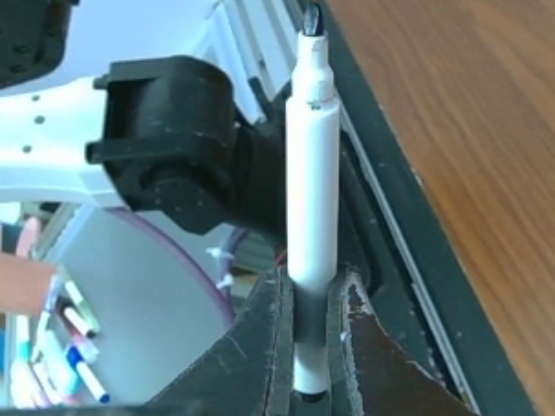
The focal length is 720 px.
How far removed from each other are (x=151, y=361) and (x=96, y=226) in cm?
23.2

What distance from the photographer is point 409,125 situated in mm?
441

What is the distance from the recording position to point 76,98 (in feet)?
1.35

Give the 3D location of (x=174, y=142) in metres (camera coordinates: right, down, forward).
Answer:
(-0.054, -0.035, 0.386)

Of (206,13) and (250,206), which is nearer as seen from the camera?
(250,206)

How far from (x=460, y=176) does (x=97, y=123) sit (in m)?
0.20

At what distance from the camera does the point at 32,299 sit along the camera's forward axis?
0.82 meters

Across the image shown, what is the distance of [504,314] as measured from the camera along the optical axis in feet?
1.13

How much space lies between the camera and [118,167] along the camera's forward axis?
15.49 inches

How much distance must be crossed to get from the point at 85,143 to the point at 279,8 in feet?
0.90

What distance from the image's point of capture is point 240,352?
0.329 ft

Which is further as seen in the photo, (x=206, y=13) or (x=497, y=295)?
(x=206, y=13)

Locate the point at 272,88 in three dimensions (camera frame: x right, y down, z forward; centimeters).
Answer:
(-0.4, -9.6, 58.0)

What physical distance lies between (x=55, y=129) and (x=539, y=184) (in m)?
0.26

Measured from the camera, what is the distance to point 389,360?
0.10 meters

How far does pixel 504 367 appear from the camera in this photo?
0.34m

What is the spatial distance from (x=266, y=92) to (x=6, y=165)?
0.24 meters

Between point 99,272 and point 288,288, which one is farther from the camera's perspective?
point 99,272

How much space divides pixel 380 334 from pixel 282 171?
0.35m

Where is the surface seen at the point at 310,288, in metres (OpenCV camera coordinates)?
(0.006, 0.015, 0.134)

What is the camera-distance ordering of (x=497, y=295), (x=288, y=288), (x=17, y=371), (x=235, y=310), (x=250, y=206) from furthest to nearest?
1. (x=17, y=371)
2. (x=235, y=310)
3. (x=250, y=206)
4. (x=497, y=295)
5. (x=288, y=288)

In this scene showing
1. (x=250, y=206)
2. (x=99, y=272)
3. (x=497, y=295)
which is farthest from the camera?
(x=99, y=272)

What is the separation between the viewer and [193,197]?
406 millimetres
